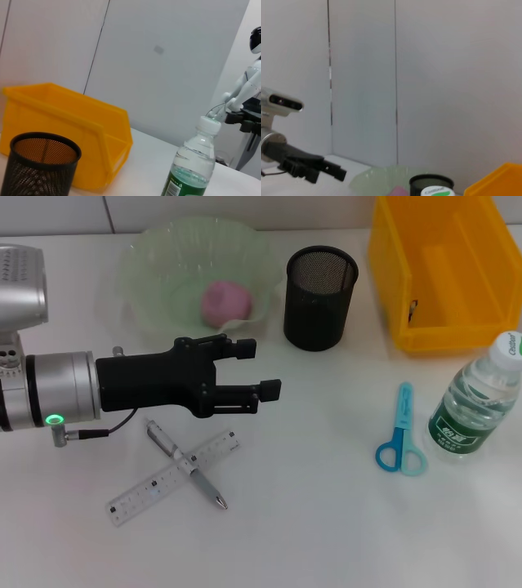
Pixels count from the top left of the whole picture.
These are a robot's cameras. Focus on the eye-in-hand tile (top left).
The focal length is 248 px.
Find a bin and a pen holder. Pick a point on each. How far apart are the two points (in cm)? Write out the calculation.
Bin: at (69, 122), depth ≈ 39.1 cm
Pen holder: at (41, 167), depth ≈ 26.4 cm
Offset across the image ≈ 3.4 cm
Depth offset = 39.1 - 26.4 = 12.7 cm
Straight-line distance = √(offset across the image² + depth offset²) = √(3.4² + 12.7²) = 13.1 cm
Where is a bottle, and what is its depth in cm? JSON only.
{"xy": [192, 163], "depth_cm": 35.2}
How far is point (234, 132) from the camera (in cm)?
209.4
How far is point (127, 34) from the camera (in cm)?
78.9
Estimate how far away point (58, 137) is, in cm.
33.9
